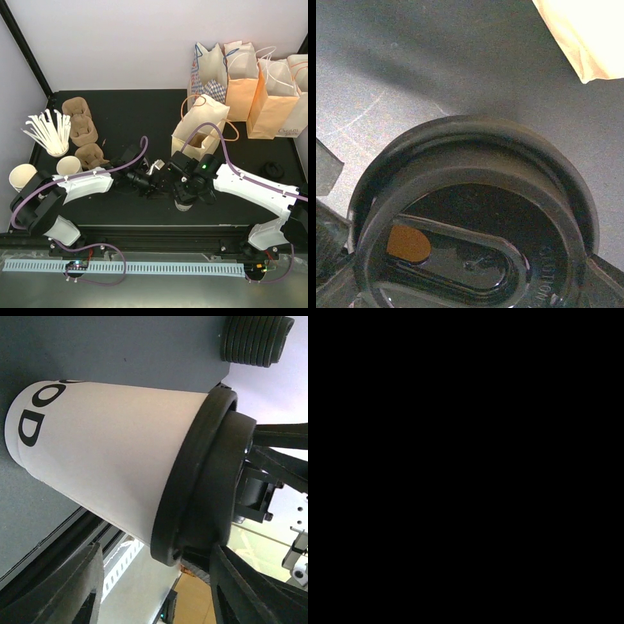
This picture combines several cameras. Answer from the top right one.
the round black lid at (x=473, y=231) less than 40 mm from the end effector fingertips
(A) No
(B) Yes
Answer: B
